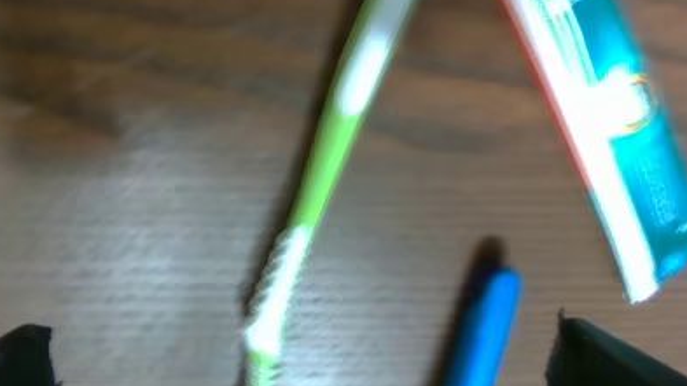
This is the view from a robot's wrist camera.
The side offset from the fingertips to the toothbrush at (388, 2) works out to 0.9 inches right.
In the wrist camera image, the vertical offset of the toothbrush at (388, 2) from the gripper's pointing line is 1.8 inches up.
